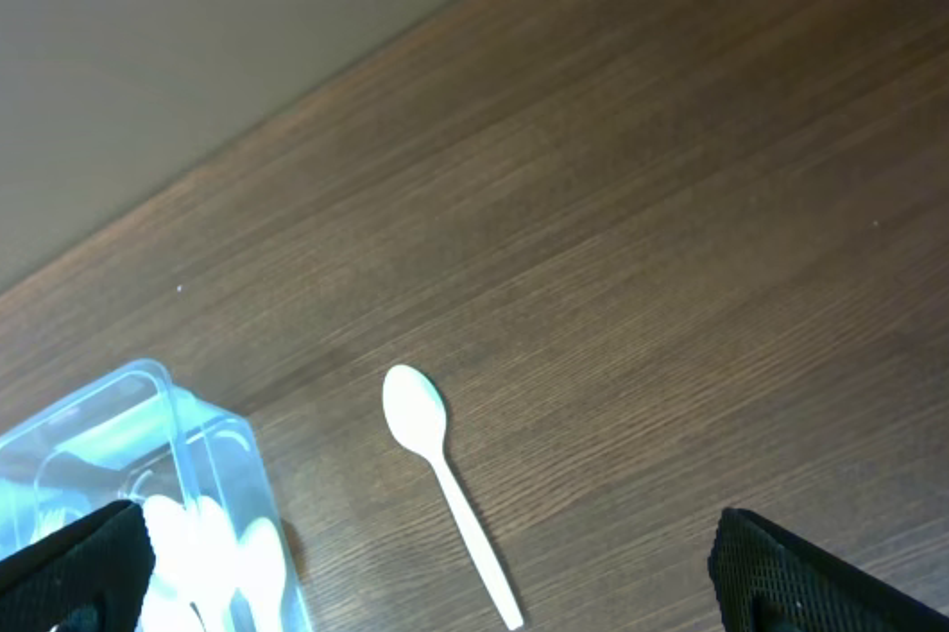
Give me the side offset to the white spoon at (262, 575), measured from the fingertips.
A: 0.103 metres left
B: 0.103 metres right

A

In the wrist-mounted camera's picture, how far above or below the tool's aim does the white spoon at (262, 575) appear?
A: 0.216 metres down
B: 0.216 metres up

A

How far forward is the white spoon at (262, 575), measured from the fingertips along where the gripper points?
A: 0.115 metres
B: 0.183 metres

B

